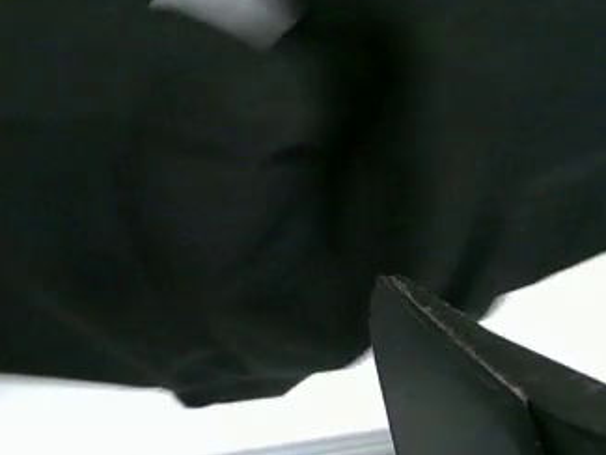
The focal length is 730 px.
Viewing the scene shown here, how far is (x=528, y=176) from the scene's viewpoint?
33.3 centimetres

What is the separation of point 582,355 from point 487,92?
0.817 ft

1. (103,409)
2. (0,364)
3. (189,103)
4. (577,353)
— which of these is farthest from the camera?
(577,353)

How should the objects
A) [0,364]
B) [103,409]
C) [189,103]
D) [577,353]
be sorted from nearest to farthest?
[189,103] < [0,364] < [103,409] < [577,353]

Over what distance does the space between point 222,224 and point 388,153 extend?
0.076 metres

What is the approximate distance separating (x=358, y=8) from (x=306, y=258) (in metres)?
0.100

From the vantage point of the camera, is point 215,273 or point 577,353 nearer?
point 215,273

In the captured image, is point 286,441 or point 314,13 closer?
point 314,13

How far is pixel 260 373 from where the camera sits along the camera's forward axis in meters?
0.329

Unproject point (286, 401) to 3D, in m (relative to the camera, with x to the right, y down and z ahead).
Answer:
(-0.010, 0.094, 0.403)

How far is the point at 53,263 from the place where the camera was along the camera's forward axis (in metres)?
0.258

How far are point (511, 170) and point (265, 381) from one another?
0.480 ft

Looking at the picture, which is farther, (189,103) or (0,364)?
(0,364)

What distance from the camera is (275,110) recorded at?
25.3cm

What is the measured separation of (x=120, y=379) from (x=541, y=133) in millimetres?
210

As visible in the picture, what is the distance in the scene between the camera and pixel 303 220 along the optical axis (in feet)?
0.961

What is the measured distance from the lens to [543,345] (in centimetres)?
46.9

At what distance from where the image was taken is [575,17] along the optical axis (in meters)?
0.300

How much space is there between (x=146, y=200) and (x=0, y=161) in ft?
0.173

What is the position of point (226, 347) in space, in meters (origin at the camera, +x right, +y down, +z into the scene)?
(-0.033, 0.050, 0.308)

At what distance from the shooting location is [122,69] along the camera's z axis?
0.225 m

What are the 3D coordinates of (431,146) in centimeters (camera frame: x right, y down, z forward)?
(5.0, -3.2, 29.9)

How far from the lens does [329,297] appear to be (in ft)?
1.026
